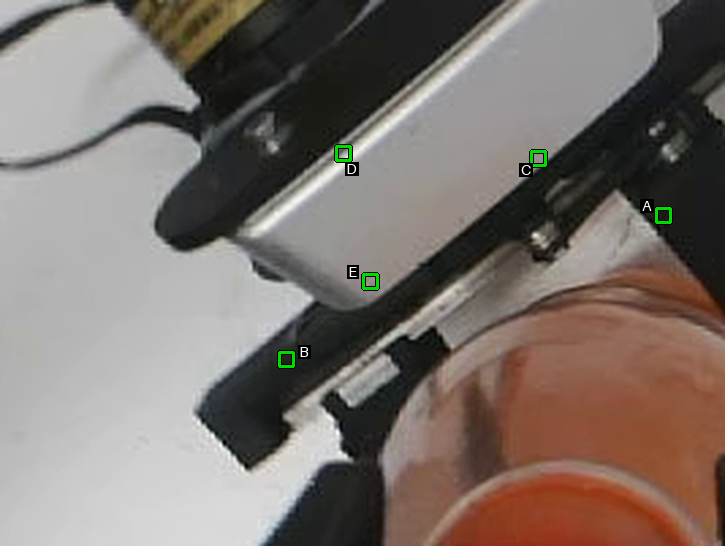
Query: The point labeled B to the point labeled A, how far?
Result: Roughly 8.2 centimetres.
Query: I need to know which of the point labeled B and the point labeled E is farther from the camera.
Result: The point labeled B.
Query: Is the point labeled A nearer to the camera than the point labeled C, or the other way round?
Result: The point labeled C.
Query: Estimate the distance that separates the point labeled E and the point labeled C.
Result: Roughly 2.9 centimetres.
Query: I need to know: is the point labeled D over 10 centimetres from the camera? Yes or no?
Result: Yes.
